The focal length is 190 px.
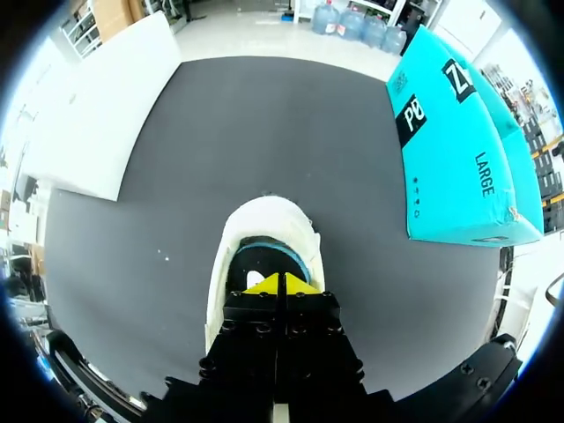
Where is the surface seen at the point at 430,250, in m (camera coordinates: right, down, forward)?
(0.206, 0.060, 0.197)

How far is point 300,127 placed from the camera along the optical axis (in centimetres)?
22.5

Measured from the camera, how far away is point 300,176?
0.210 metres

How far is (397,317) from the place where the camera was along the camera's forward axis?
17.7 centimetres

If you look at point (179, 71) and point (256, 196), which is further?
point (179, 71)

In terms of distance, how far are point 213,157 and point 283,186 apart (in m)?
0.093

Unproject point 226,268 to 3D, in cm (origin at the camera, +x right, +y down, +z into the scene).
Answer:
(-4.0, 4.2, 12.2)

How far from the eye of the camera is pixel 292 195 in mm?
205

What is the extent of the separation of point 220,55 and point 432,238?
46.0 centimetres

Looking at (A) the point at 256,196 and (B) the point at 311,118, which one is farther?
(B) the point at 311,118

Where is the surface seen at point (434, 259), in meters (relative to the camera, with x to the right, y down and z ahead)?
(0.216, 0.074, 0.194)

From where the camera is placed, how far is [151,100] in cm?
21.8

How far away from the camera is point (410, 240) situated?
7.84 inches

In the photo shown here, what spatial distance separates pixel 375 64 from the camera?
240 millimetres

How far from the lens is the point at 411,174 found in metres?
0.199

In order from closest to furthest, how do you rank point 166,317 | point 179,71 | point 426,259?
1. point 166,317
2. point 426,259
3. point 179,71

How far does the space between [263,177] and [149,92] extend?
0.830 feet

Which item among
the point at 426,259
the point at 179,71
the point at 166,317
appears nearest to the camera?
the point at 166,317

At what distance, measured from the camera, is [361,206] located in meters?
0.206

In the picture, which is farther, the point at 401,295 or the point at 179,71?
the point at 179,71

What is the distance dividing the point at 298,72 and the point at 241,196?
0.230 meters

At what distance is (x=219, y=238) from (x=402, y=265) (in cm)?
22.1

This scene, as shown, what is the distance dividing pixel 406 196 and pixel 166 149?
332mm
